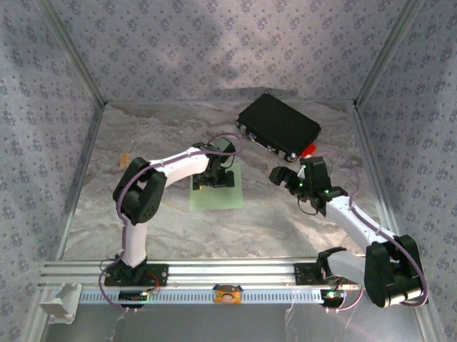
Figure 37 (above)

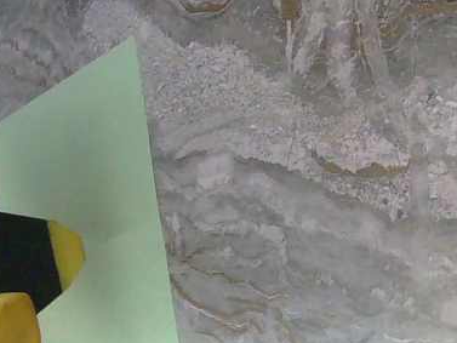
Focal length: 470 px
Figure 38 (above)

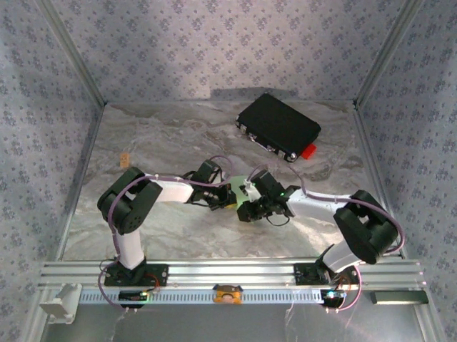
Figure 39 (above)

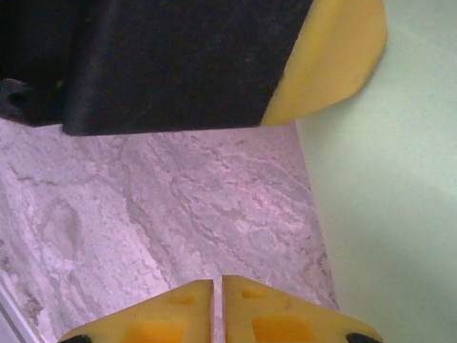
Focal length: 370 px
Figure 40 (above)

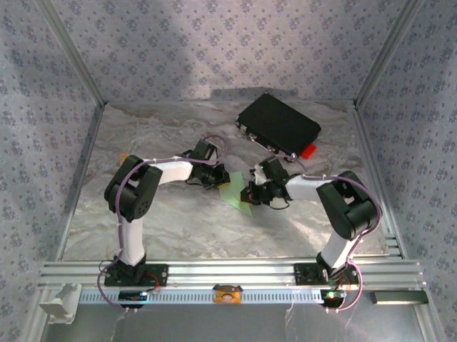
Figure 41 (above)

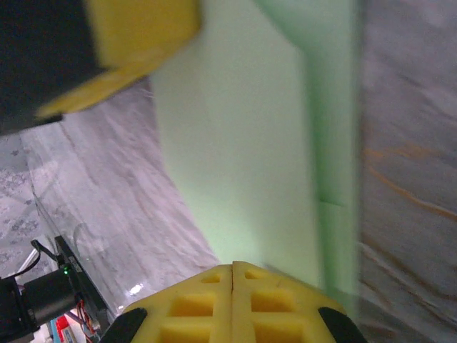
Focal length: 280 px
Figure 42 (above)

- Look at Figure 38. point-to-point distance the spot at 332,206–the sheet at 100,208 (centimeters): 15.7
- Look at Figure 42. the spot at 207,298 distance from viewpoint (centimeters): 7.1
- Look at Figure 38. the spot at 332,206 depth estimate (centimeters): 18.3
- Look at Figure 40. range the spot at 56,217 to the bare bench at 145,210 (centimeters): 6.4
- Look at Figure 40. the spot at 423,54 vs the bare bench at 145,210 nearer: spot at 423,54
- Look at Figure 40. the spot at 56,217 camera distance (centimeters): 18.1
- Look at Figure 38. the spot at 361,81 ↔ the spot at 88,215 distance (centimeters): 19.3
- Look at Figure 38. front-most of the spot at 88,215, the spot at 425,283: spot at 425,283
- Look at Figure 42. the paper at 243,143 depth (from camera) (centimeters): 9.8
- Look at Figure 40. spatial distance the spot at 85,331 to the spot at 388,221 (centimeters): 7.4
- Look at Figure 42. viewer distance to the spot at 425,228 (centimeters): 6.2
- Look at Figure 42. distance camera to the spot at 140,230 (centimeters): 19.2
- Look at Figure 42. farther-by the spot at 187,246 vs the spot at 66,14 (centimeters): 7.7
